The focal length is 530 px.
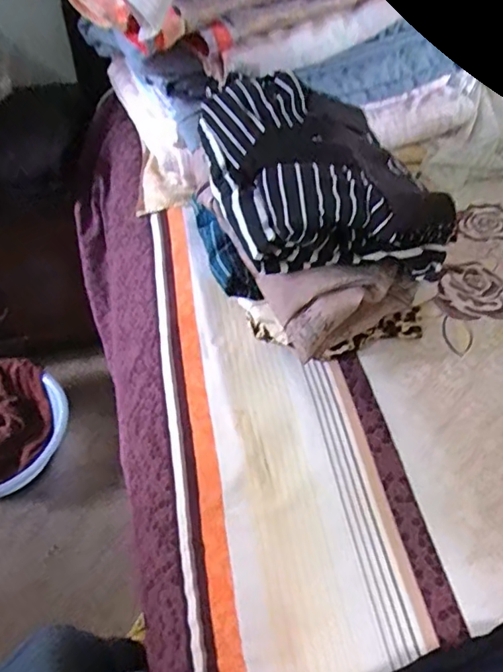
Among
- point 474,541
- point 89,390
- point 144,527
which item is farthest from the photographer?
point 89,390

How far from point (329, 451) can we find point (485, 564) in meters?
0.159

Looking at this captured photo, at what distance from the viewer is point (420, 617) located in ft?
1.330

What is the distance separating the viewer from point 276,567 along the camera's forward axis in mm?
449

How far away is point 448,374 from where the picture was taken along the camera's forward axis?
1.853 feet

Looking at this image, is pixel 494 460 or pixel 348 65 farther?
pixel 348 65

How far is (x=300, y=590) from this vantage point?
434mm

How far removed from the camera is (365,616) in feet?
1.347

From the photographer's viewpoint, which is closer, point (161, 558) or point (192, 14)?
point (161, 558)

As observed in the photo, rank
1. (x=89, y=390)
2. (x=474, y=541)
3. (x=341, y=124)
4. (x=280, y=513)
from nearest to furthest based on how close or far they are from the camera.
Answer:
(x=474, y=541), (x=280, y=513), (x=341, y=124), (x=89, y=390)

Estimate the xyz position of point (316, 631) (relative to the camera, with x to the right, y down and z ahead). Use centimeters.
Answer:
(5.1, 22.9, 40.8)

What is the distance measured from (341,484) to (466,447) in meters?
0.127

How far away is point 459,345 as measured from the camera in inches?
23.43

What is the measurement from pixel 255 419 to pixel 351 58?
55.0 centimetres

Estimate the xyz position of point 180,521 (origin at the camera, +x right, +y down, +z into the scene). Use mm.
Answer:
(-68, 177, 501)

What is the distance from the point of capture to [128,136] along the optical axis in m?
0.907

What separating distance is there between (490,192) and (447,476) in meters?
0.519

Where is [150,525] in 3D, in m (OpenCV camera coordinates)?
(-0.103, 0.192, 0.535)

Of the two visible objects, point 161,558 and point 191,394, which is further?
point 191,394

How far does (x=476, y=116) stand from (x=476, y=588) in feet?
2.534

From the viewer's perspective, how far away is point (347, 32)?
0.695 m

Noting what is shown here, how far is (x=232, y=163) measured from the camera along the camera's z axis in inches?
22.60

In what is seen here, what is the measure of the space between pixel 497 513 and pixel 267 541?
0.202 metres
